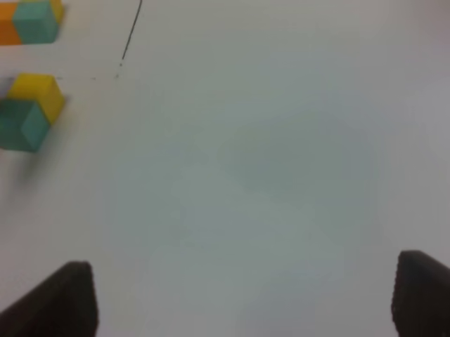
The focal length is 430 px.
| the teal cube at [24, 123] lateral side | left |
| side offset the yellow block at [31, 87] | left: 0.192 m |
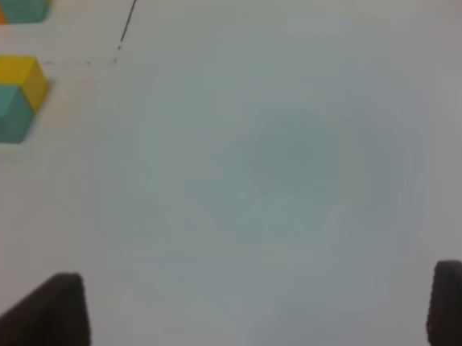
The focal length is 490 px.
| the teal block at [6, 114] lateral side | left |
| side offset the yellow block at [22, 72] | left: 0.187 m |
